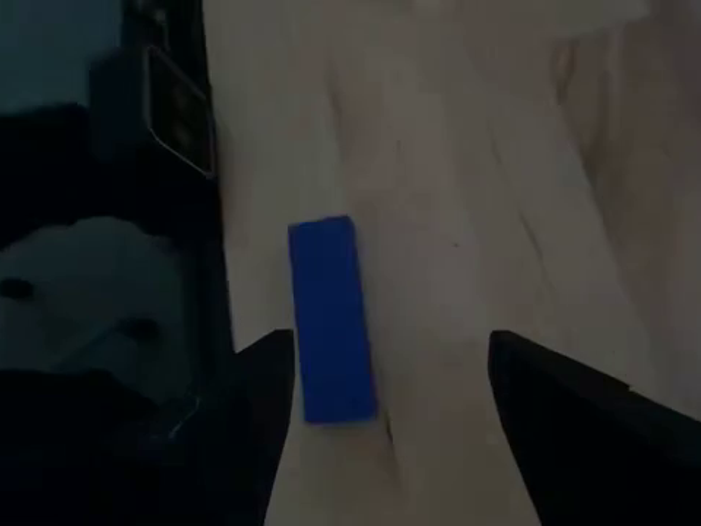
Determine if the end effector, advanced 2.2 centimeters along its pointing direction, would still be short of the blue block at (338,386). Yes
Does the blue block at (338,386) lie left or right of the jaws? From what I can see, left.
